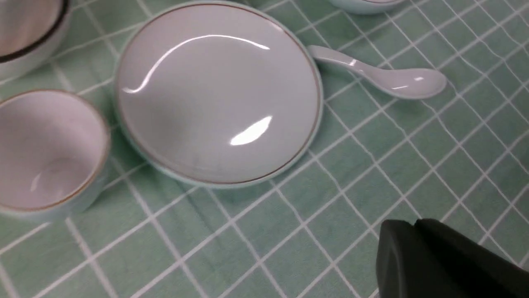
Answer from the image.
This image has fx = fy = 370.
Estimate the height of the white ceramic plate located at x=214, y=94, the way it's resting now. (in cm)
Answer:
approximately 2.0 cm
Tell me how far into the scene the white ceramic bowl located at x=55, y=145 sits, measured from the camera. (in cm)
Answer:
approximately 27.9 cm
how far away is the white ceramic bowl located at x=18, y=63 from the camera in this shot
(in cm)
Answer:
approximately 26.0 cm
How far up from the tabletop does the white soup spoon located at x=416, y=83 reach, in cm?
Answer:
approximately 3.1 cm
